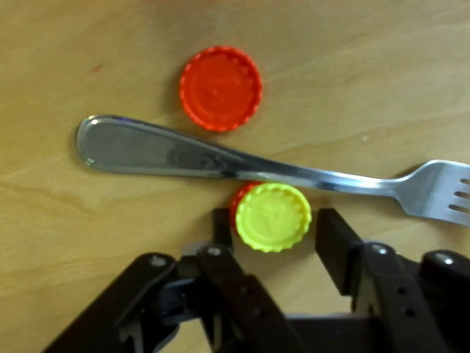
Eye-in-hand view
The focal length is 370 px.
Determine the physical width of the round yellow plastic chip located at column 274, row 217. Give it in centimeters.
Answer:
4 cm
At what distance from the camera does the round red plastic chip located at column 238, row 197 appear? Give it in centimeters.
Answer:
16 cm
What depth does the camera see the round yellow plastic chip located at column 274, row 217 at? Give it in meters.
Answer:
0.16 m
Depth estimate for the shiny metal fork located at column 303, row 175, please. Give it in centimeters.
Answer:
15 cm
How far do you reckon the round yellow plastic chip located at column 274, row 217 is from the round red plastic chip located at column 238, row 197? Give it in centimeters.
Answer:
2 cm
